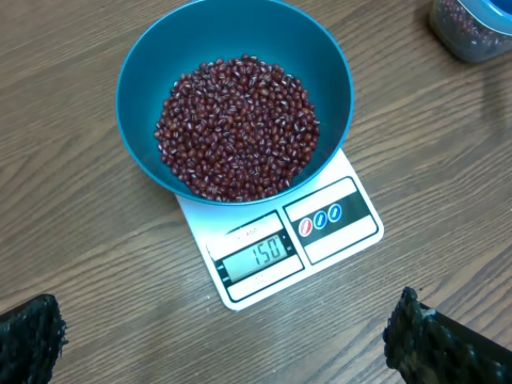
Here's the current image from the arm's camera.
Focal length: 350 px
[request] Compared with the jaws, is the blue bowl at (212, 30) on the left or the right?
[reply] left
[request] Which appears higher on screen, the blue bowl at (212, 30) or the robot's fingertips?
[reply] the blue bowl at (212, 30)
